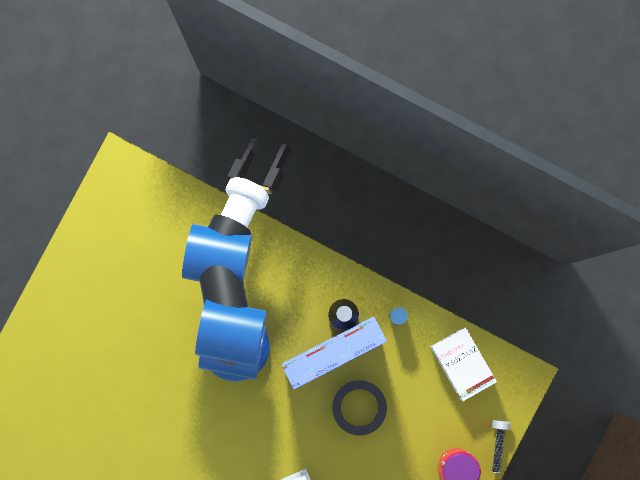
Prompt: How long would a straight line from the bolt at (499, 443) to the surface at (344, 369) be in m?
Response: 0.35 metres

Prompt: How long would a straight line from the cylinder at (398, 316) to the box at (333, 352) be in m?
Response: 0.25 metres

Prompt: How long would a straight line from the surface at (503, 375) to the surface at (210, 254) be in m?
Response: 0.69 metres

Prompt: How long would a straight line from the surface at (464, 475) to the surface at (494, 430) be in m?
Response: 0.18 metres

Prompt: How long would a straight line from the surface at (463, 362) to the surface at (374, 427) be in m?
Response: 0.22 metres

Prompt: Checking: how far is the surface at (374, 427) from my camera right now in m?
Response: 3.33 metres

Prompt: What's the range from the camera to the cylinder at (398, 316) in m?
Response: 3.29 metres

